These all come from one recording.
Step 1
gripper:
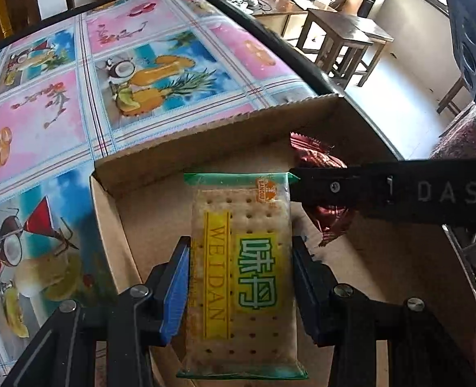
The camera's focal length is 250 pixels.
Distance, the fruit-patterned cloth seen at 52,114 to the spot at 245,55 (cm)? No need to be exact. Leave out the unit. 22
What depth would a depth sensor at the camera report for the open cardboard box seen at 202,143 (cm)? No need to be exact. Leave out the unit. 16
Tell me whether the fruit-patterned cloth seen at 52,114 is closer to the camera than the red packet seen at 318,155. No.
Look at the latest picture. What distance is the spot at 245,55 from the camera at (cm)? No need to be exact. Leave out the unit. 25
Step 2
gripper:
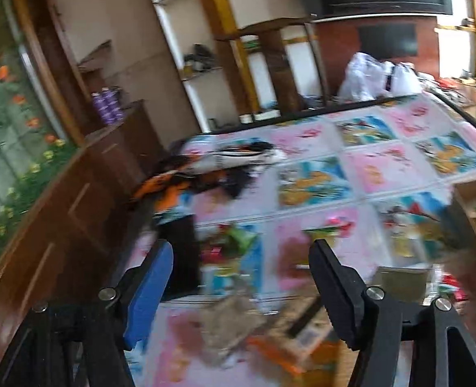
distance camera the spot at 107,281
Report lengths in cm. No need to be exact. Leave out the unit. 37
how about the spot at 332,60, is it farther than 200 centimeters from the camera No.
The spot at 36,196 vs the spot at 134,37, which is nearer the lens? spot at 36,196
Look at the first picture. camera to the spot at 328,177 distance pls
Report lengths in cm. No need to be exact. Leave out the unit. 11
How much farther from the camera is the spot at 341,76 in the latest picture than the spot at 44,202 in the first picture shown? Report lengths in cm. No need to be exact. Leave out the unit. 130
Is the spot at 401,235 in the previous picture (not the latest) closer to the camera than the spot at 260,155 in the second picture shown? Yes.
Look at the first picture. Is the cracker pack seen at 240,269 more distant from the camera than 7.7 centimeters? Yes.
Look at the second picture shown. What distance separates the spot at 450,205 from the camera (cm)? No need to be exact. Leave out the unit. 28
